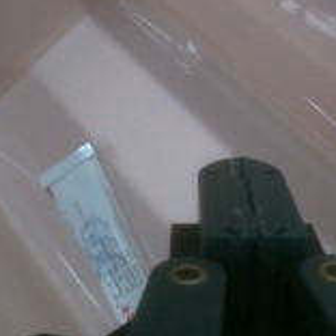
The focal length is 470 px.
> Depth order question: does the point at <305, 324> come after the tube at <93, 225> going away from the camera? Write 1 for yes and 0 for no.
0
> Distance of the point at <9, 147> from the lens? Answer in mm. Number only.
279
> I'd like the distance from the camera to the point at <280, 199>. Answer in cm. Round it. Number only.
9
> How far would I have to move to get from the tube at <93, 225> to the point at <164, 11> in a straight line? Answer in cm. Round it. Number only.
13
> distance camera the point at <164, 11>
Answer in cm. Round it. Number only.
27
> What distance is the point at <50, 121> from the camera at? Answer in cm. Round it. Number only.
28
